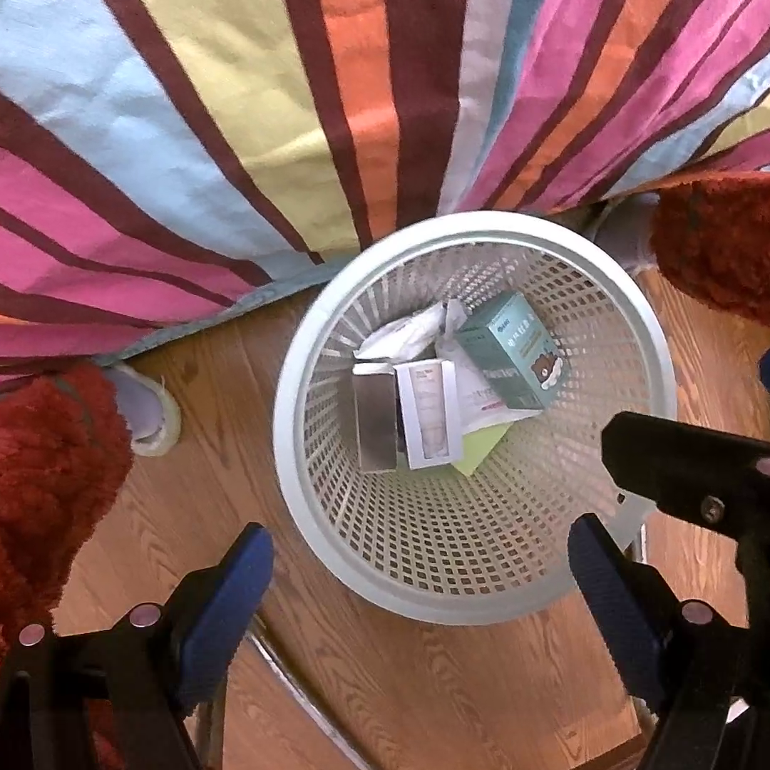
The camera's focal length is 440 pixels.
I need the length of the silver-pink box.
Roughly 8.8 centimeters.
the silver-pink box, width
About 3.6 centimeters across.
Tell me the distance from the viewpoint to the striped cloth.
Its depth is about 9.9 centimeters.
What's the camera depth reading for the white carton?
Estimated at 35.3 centimeters.
